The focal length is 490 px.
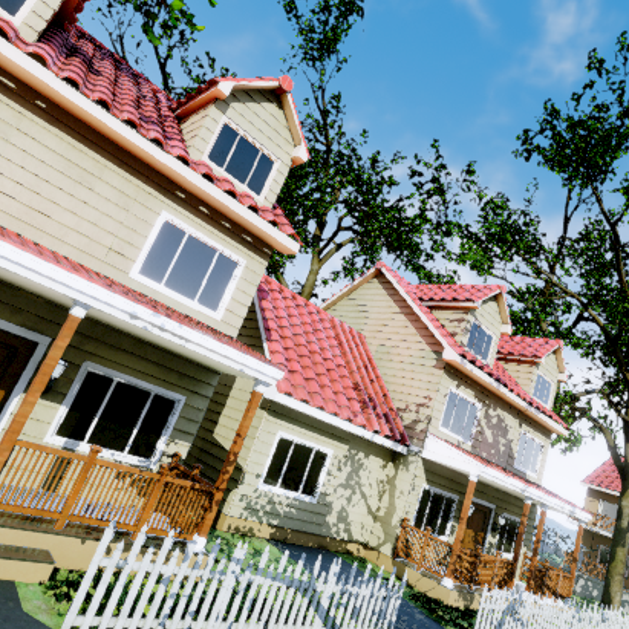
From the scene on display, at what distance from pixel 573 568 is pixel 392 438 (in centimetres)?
910

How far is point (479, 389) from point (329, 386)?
588 centimetres

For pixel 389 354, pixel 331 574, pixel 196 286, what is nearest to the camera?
pixel 331 574

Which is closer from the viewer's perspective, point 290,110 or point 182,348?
point 182,348

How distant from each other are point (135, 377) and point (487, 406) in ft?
39.2

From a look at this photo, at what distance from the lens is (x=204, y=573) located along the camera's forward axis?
6.35 metres

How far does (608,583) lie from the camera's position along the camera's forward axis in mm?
22143

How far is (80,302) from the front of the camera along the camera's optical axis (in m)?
6.76

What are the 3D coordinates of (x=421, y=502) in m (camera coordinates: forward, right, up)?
(14.56, 3.20, -5.51)

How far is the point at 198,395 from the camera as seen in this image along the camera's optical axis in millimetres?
9927

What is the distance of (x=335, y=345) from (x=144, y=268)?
7.59 metres

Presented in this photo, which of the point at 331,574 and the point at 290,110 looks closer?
the point at 331,574

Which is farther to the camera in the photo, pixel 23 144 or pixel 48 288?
pixel 23 144

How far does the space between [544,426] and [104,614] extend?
1776cm

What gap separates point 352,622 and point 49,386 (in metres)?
6.14

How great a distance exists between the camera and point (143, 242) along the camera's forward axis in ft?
29.9

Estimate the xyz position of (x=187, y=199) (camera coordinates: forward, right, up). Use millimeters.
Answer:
(9579, -2442, 2252)

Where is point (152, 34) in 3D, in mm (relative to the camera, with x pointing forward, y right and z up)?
(8013, -2652, 4627)

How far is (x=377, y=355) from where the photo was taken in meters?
17.2

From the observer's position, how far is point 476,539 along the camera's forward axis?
54.2 ft

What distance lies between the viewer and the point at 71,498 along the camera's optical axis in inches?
271

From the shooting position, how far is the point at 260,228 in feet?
33.1

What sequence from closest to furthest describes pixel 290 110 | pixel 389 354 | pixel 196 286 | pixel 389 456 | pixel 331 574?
pixel 331 574 < pixel 196 286 < pixel 290 110 < pixel 389 456 < pixel 389 354
